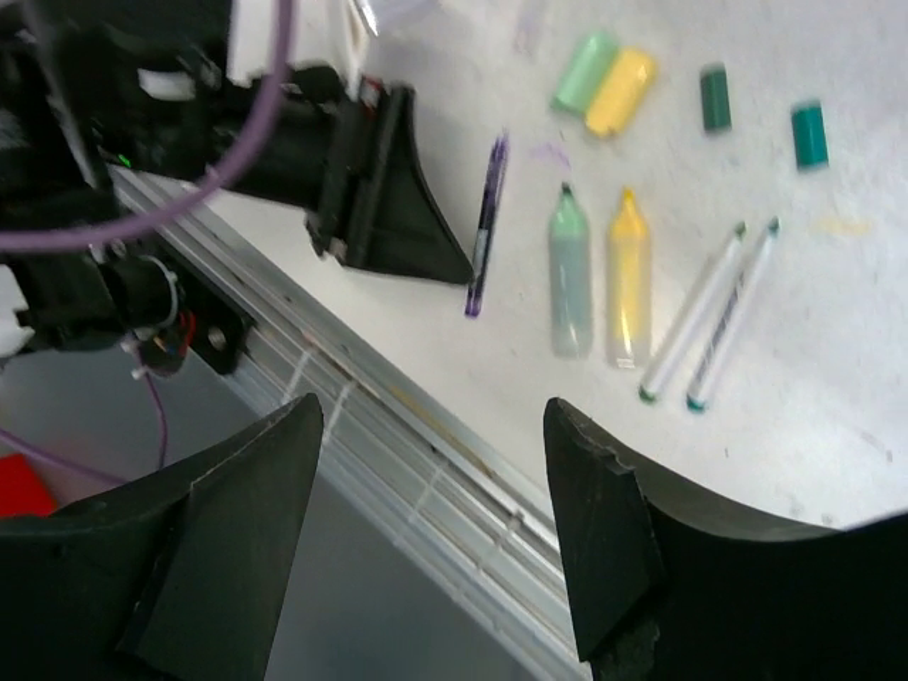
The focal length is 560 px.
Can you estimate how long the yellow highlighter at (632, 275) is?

About 0.106 m.

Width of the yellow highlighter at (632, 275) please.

It measures about 0.025 m.

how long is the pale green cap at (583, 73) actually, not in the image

It comes to about 0.047 m.

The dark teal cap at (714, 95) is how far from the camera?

0.283 m from the camera.

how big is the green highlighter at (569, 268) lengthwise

That's around 0.105 m.

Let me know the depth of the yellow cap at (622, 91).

About 0.295 m from the camera.

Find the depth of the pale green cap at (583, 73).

0.306 m from the camera.

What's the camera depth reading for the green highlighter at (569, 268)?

Maybe 0.333 m.

